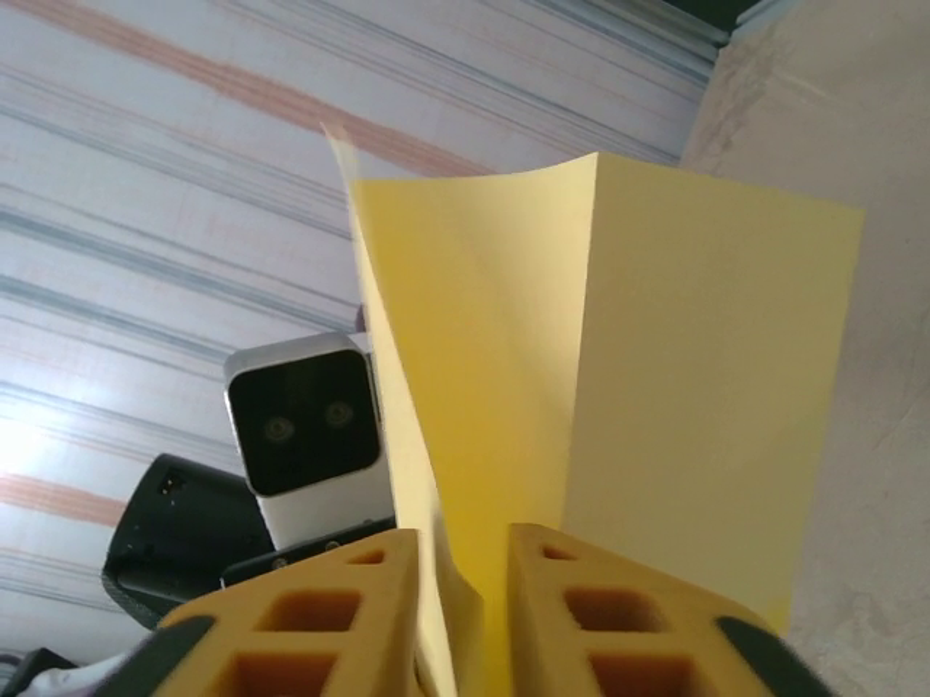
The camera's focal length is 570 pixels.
The side-to-side move that centers the gripper on the yellow paper at <605, 330> is 2.7 centimetres right.
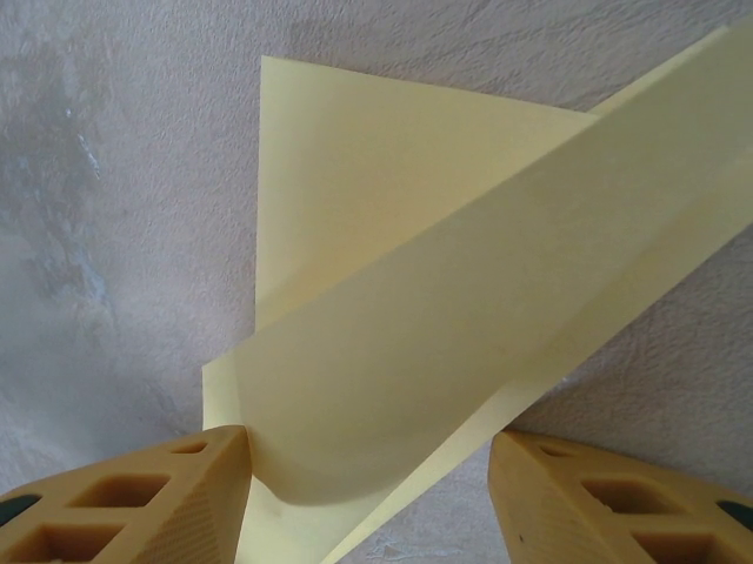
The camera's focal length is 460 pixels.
The side-to-side move that centers the gripper on the paper sheet at <367, 376> is 0.2 centimetres left.
